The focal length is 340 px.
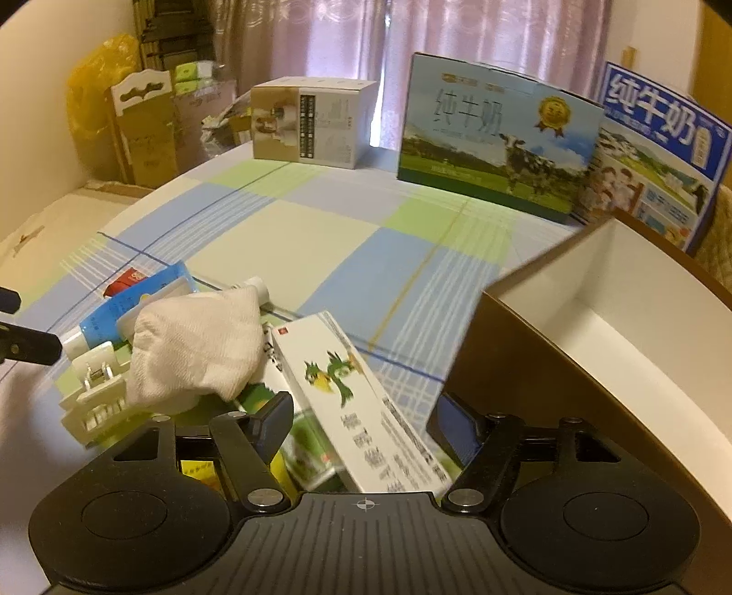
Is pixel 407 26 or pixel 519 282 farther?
pixel 407 26

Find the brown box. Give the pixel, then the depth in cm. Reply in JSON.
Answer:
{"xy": [594, 330], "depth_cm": 29.3}

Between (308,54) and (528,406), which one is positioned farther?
(308,54)

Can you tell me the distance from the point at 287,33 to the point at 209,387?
5.566 feet

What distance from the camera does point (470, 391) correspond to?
16.2cm

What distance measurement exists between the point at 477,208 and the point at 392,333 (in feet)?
0.92

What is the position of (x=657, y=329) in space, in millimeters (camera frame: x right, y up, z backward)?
(292, -12, -250)

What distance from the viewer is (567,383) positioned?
0.11 meters

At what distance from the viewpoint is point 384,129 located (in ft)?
4.38

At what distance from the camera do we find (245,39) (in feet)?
4.02

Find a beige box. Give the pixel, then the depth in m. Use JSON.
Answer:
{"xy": [311, 123], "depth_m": 0.465}

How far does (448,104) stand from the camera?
0.39m

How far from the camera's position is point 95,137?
39.39 inches

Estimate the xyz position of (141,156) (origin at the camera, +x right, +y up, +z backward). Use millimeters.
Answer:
(-821, 589, -962)

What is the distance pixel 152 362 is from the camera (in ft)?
0.55

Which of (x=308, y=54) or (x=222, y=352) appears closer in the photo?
(x=222, y=352)

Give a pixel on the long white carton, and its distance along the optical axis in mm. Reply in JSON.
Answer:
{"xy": [357, 403], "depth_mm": 164}

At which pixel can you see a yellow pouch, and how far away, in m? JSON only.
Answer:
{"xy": [197, 471], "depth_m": 0.130}

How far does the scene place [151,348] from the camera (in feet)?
0.56

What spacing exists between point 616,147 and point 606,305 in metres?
0.28

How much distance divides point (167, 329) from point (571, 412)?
0.20 meters

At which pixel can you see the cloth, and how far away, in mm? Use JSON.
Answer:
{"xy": [197, 347], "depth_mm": 180}
